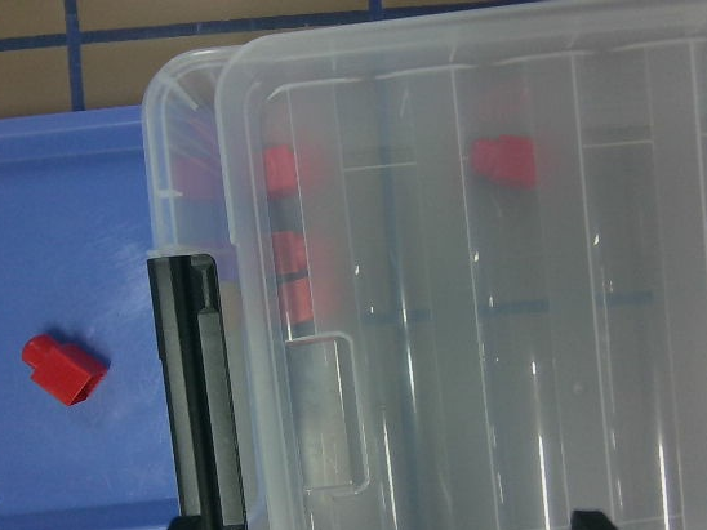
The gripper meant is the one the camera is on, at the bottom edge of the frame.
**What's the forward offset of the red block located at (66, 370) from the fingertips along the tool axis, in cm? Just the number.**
28.8

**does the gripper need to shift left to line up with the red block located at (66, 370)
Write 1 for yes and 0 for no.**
1

